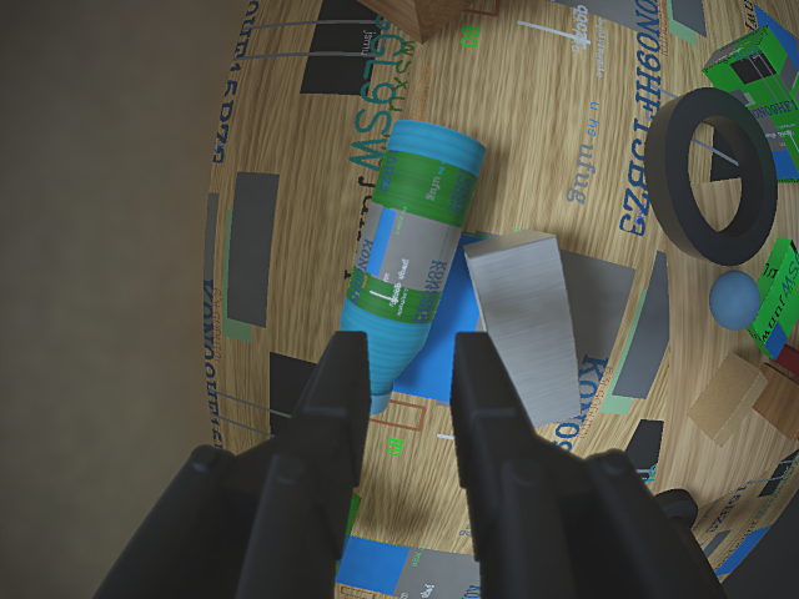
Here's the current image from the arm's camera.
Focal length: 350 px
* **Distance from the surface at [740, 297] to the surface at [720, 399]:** 8.4 cm
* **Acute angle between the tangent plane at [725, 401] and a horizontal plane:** 90 degrees
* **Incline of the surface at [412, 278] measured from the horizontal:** 20 degrees
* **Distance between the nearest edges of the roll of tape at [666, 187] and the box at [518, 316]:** 8.5 cm
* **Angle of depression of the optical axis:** 74 degrees
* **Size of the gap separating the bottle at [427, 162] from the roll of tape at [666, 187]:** 10.4 cm
